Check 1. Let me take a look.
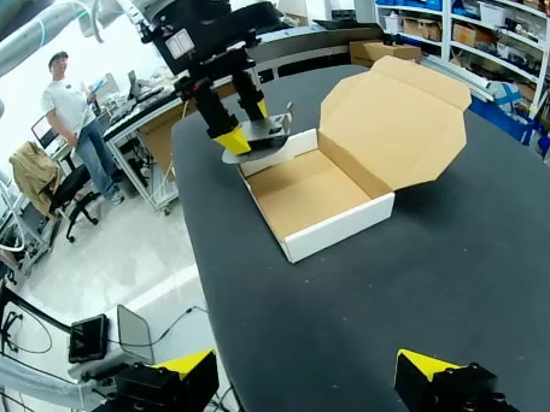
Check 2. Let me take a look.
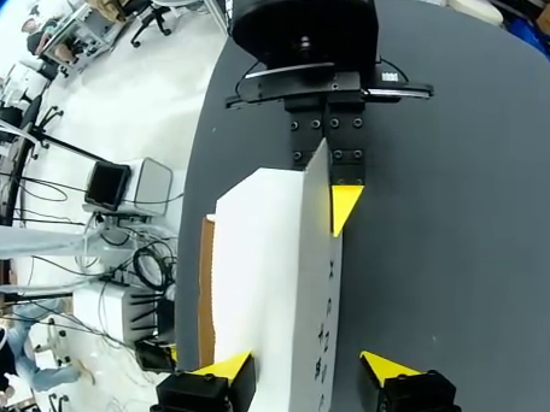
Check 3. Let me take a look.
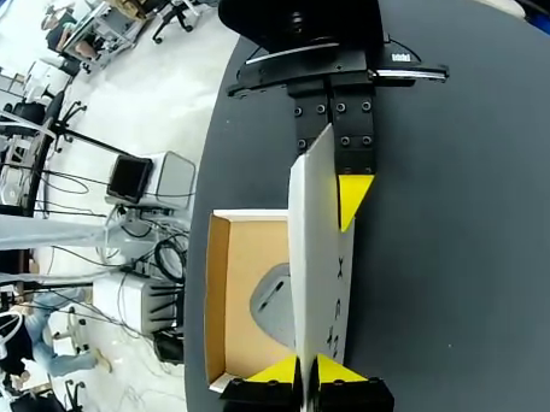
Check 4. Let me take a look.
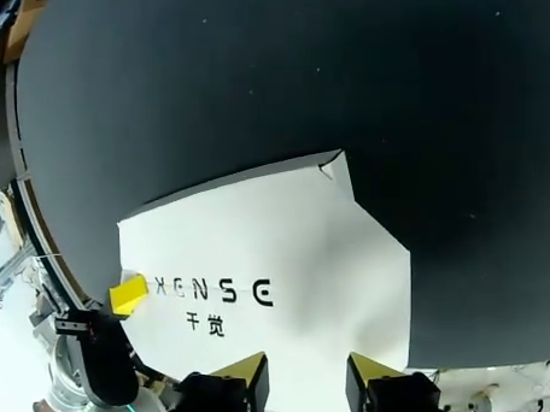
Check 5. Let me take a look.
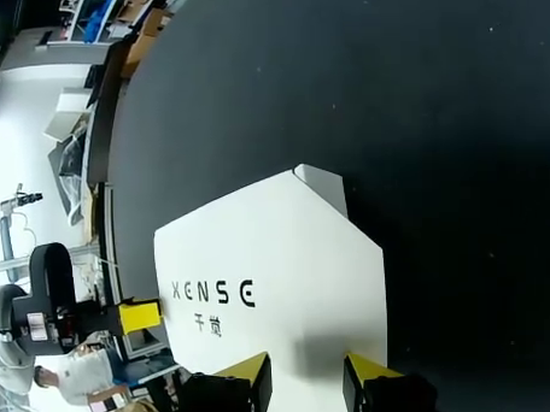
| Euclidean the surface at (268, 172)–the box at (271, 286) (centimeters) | 9.4 |
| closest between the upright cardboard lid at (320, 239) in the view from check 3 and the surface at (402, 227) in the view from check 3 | upright cardboard lid at (320, 239) in the view from check 3 |
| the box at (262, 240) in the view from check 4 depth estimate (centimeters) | 13.3 |
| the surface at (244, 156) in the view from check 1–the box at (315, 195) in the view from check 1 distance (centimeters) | 12.5 |
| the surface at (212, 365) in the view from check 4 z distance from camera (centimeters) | 16.0 |
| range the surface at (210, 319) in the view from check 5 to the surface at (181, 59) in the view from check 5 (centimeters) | 37.9 |
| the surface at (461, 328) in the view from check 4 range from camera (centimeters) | 14.8 |
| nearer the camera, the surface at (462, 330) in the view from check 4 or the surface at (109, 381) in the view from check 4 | surface at (462, 330) in the view from check 4 |
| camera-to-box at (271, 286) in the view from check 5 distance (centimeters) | 12.3 |
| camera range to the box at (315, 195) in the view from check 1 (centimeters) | 35.7 |
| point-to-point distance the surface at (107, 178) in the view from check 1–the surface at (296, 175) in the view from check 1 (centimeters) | 235.4 |
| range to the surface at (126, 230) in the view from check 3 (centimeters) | 100.4 |
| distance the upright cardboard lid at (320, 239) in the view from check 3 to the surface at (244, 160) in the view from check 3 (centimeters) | 21.5 |
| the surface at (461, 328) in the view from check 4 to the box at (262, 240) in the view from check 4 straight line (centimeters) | 17.6 |
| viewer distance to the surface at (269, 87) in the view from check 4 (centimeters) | 14.5 |
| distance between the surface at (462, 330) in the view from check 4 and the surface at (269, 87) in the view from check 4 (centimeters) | 23.3 |
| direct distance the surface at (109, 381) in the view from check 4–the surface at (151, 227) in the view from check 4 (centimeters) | 19.1 |
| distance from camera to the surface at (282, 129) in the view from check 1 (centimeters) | 27.2 |
